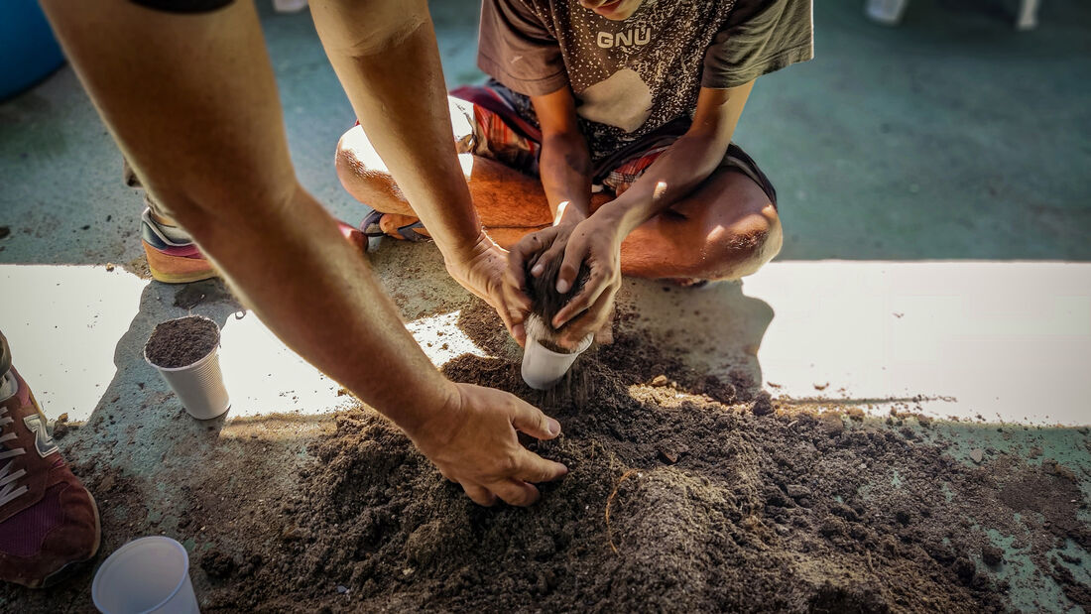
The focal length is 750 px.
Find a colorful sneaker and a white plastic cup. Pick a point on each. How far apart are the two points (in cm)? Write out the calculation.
Colorful sneaker: at (172, 253), depth ≈ 82.0 cm
White plastic cup: at (197, 384), depth ≈ 67.5 cm
Offset in the image plane ≈ 16.1 cm
Depth offset = 82.0 − 67.5 = 14.5 cm
Straight-line distance = √(offset in the image plane² + depth offset²) = √(16.1² + 14.5²) = 21.7 cm
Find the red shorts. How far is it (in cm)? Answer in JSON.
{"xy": [523, 142], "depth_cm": 89.3}
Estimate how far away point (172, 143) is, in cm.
37.6
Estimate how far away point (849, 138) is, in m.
1.222
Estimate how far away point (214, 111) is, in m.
0.375
